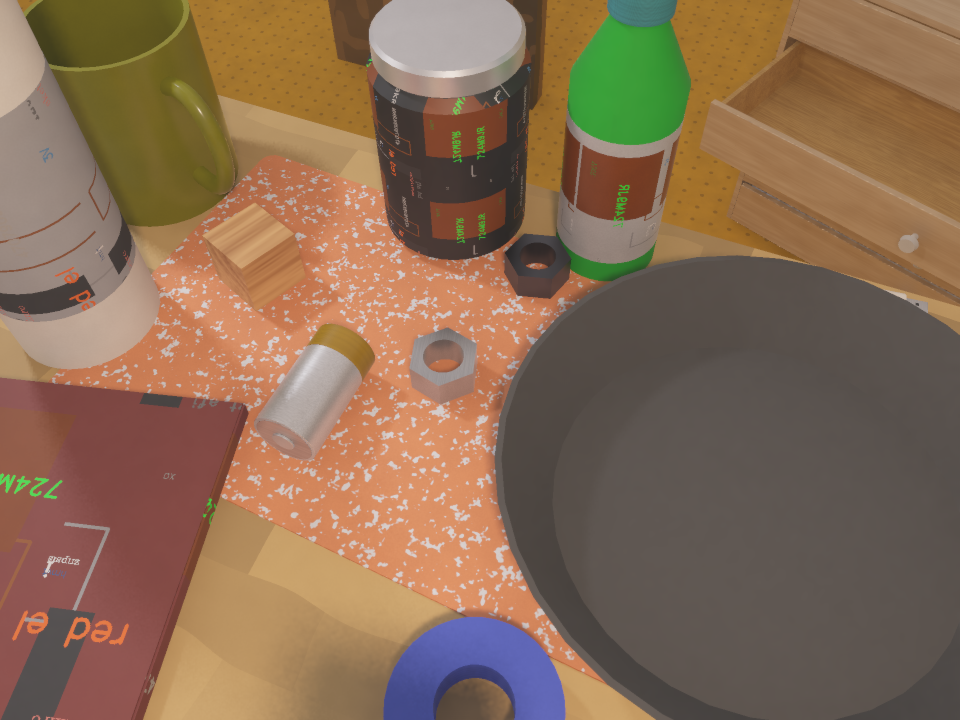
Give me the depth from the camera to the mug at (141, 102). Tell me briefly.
Approximately 44.1 centimeters.
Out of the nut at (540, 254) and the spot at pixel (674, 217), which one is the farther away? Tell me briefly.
That's the spot at pixel (674, 217).
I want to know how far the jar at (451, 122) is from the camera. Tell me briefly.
40.0 centimeters, roughly.
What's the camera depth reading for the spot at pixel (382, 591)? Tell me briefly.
37.1 centimeters or so.
